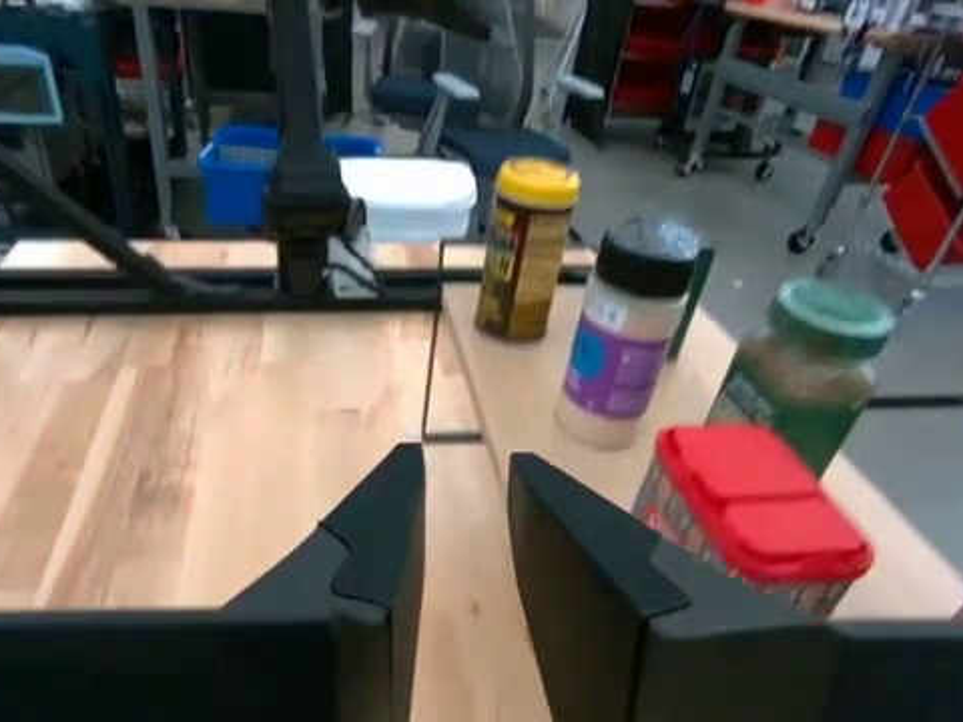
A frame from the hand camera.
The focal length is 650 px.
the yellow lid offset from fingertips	right 6.2cm / up 2.5cm / forward 28.7cm
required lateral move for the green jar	right
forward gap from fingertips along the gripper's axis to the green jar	15.1cm
